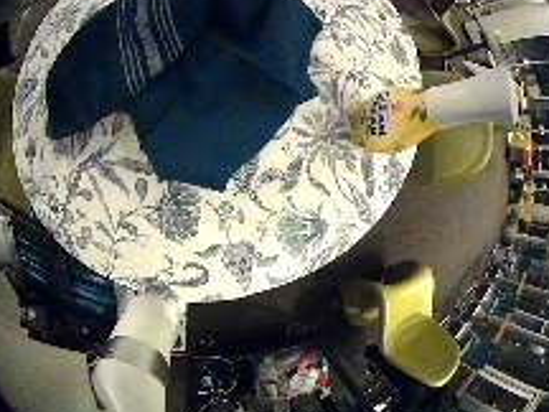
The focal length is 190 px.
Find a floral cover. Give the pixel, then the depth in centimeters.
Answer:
[273, 207], 28.6 centimeters

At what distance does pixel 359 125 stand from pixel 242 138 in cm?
21.6

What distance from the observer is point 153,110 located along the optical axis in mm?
180

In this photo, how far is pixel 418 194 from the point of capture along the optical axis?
1399 mm

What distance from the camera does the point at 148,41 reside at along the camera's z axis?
0.133 metres

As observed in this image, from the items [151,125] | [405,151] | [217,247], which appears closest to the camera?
[151,125]

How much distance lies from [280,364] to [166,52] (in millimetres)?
1498

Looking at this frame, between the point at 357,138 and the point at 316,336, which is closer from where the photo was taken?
the point at 357,138

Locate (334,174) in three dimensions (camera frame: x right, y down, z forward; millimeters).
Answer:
(99, -52, 305)

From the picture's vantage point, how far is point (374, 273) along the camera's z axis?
1.386 metres

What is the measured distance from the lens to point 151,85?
0.546 feet

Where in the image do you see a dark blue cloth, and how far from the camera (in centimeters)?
(196, 67), 16.7 centimeters

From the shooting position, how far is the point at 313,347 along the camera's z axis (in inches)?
45.69

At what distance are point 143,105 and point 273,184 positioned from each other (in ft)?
0.651

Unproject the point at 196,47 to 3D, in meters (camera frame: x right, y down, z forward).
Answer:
(-0.088, -0.171, 0.160)

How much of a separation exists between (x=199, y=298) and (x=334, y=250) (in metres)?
0.238

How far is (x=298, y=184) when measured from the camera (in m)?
0.291

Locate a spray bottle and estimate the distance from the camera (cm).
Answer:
[443,108], 14.4 cm

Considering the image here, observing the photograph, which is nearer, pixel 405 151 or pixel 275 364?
pixel 405 151

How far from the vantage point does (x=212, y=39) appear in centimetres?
15.6
